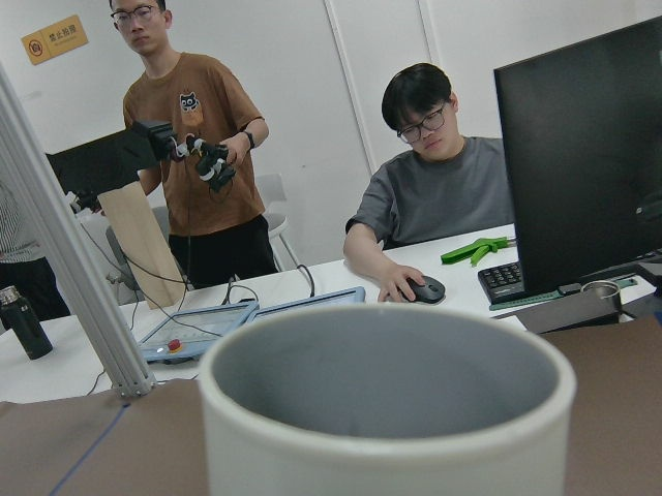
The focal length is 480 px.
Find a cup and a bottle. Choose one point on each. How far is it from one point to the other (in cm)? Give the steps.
Cup: at (370, 398), depth ≈ 15.3 cm
Bottle: at (17, 310), depth ≈ 140.2 cm
Offset in the image plane ≈ 94.9 cm
Depth offset = 140.2 - 15.3 = 124.9 cm
Distance = √(offset in the image plane² + depth offset²) = √(94.9² + 124.9²) = 156.9 cm
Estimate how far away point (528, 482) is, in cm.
9.2
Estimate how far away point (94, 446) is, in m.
0.72
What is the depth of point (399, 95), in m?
1.23
